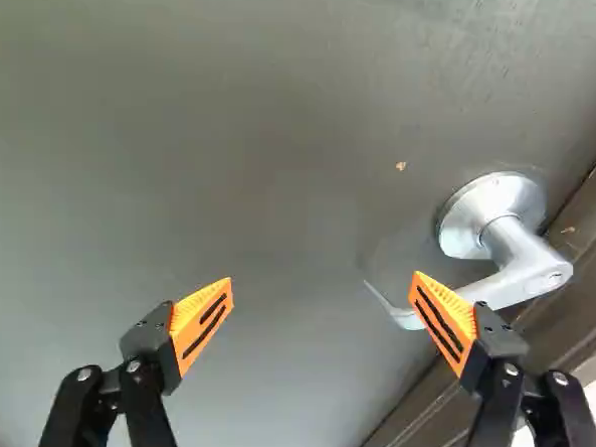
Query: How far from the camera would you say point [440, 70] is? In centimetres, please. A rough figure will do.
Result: Looks like 15 cm.
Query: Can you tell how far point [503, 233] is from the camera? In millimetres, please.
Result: 169 mm or so.
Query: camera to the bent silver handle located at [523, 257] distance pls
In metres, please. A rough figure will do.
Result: 0.15 m from the camera.
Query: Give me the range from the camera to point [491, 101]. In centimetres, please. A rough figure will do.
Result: It's about 15 cm away.
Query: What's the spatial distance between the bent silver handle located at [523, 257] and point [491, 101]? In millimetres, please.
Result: Straight line: 107 mm.
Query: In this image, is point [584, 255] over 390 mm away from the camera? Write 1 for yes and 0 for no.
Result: 0
